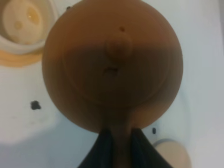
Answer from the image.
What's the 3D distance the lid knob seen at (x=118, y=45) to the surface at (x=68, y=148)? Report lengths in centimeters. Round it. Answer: Approximately 14 cm.
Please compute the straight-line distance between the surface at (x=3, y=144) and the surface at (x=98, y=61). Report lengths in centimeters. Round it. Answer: Straight line: 13 cm.
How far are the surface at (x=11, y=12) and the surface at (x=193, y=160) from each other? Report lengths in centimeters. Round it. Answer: Best guess: 32 cm.
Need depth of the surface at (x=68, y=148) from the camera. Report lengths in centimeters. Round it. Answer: It's about 22 cm away.
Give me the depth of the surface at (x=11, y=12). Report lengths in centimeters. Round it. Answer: It's about 18 cm away.
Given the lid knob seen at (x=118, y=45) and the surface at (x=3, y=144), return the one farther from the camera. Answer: The more distant is the surface at (x=3, y=144).
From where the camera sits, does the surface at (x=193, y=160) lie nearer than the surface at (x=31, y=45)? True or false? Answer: false
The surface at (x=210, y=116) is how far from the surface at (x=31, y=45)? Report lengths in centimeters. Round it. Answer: roughly 31 cm
